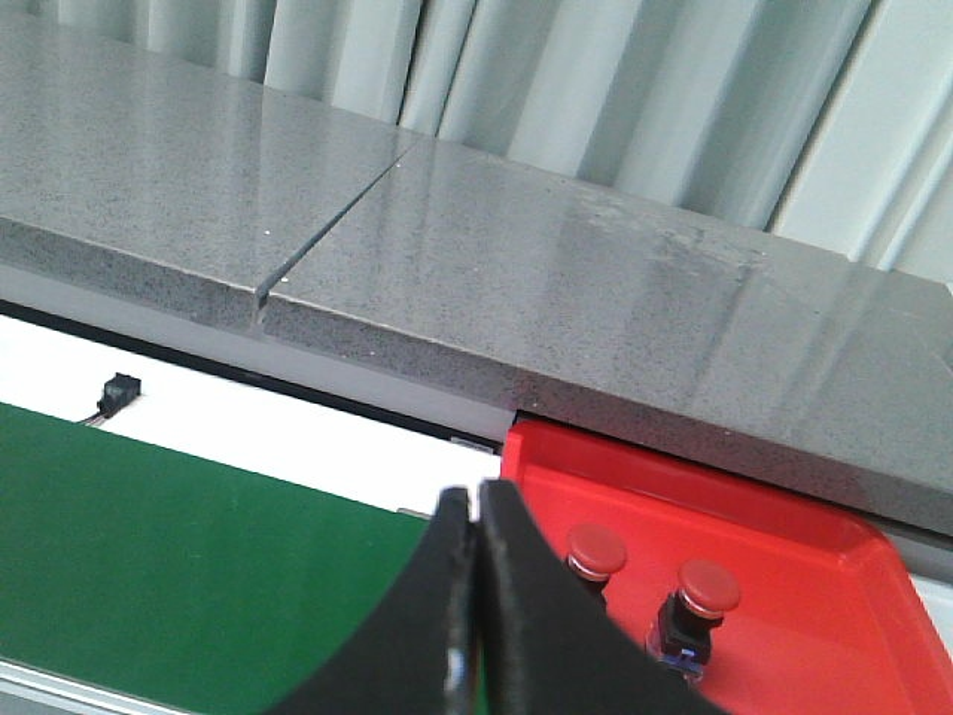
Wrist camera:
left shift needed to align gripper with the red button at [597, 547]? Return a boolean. false
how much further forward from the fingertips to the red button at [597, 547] 28.0 cm.
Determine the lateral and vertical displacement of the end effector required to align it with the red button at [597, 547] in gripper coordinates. Right: 7.2 cm / down: 20.5 cm.
